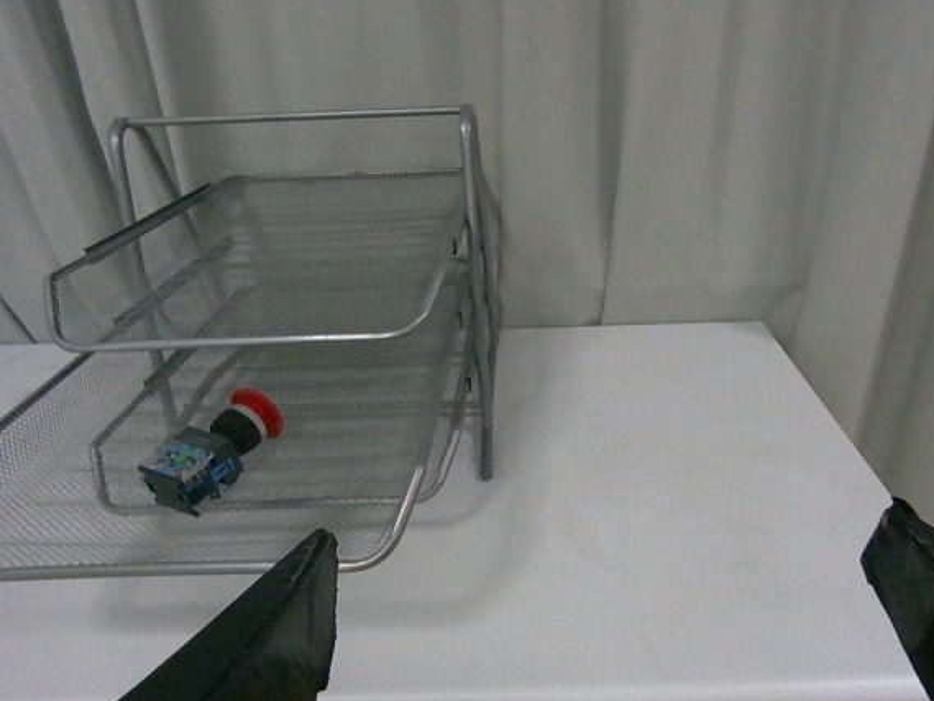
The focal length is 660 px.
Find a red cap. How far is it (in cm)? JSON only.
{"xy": [250, 398], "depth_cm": 40.4}
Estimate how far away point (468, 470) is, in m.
0.542
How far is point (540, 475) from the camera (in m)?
0.534
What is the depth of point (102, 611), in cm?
42.2
